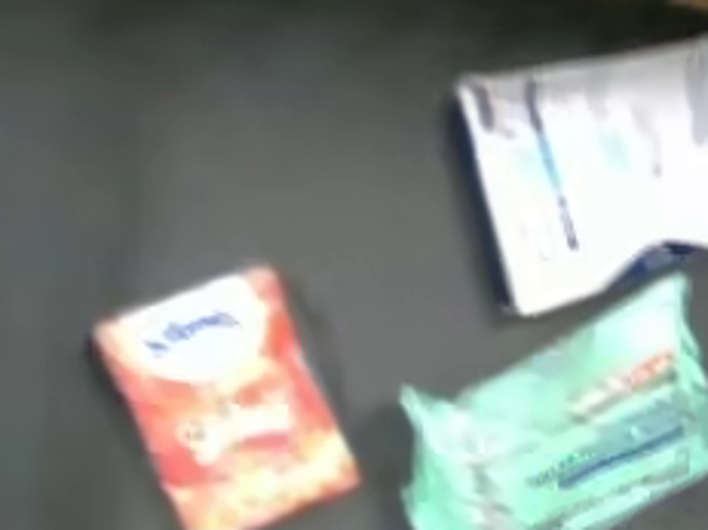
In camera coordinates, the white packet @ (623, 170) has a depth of 13.0 inches.
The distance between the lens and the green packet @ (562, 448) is 12.5 inches.
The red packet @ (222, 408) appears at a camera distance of 11.6 inches.
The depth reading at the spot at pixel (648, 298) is 13.1 inches.
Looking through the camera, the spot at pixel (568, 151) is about 12.9 inches away.
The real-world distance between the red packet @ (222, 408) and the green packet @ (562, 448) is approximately 4.3 inches.
